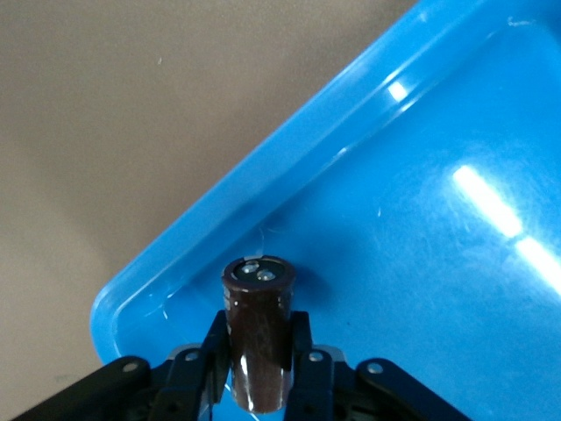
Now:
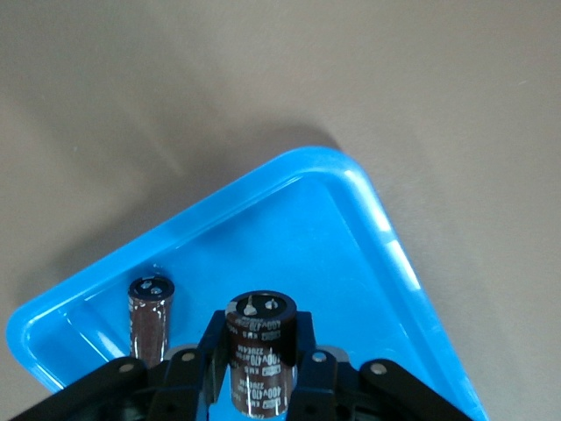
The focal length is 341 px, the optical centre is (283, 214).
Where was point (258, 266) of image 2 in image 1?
[435, 201]
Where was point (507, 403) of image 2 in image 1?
out of view
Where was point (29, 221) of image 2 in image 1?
[111, 177]
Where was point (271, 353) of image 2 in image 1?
moved
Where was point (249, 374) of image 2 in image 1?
moved
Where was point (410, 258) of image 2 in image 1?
out of view
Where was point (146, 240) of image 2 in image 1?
[262, 149]
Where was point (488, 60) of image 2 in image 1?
out of view
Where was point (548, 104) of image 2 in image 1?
out of view
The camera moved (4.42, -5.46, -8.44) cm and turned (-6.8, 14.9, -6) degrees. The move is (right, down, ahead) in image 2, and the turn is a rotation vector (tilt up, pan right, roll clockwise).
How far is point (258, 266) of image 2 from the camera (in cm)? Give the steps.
Match in image 1: (435, 201)
Lens distortion: small
Without the rotation = (435, 201) rotated by (6.8, -14.9, 6) degrees = (341, 173)
Disparity in y = 173 - 266 = -93 px
Pixels from centre = 173 - 214 = -41 px
Depth = (focal length * move down - pixels from centre * move ahead) / disparity = (341 * (-5.46) - (-41) * (-8.44)) / (-93) = (-1861.86 - 346.04) / (-93) = -2207.9 / (-93) = 23.7 cm
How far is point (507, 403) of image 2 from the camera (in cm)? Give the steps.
Match in image 1: out of view, so can't triangulate
Depth ~ 29.3 cm
